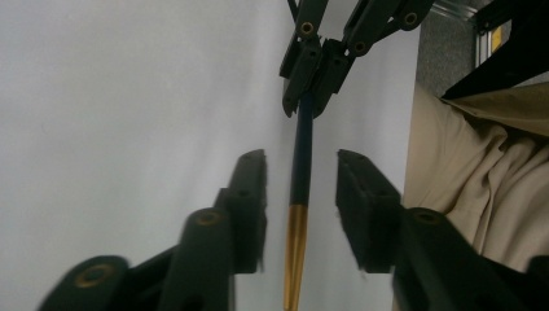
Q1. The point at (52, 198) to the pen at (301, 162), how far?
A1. About 146 mm

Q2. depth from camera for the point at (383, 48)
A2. About 240 mm

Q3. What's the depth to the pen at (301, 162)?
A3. About 117 mm

